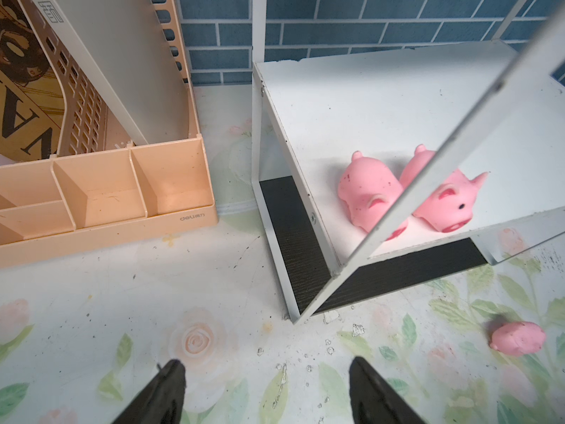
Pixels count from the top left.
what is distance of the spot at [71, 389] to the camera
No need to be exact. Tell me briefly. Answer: The spot at [71, 389] lies at roughly 22 centimeters from the camera.
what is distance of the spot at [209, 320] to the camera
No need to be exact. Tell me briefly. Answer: The spot at [209, 320] lies at roughly 27 centimeters from the camera.
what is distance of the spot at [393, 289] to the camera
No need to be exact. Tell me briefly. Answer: The spot at [393, 289] lies at roughly 31 centimeters from the camera.
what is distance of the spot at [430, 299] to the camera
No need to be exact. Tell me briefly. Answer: The spot at [430, 299] lies at roughly 32 centimeters from the camera.
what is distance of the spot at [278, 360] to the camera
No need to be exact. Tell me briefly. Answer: The spot at [278, 360] lies at roughly 26 centimeters from the camera.
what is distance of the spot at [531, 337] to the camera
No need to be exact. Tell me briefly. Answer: The spot at [531, 337] lies at roughly 28 centimeters from the camera.
